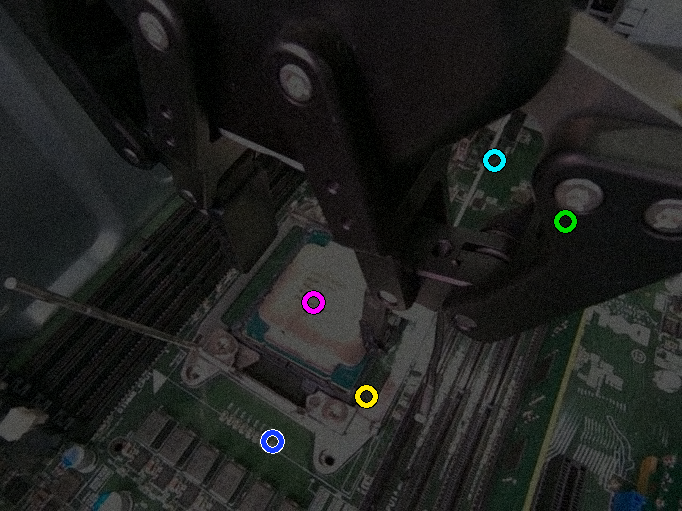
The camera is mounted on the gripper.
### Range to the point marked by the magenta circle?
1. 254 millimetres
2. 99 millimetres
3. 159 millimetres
3

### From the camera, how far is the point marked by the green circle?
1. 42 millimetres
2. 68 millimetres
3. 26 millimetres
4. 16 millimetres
2

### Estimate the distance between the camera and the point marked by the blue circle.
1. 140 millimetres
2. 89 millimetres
1

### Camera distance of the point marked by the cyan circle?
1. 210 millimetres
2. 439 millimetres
1

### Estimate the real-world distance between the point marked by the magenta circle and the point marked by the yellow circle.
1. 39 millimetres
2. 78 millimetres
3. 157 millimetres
1

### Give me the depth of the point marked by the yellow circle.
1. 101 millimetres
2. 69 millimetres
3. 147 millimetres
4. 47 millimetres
3

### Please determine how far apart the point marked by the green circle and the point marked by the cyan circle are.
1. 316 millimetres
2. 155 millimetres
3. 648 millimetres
2

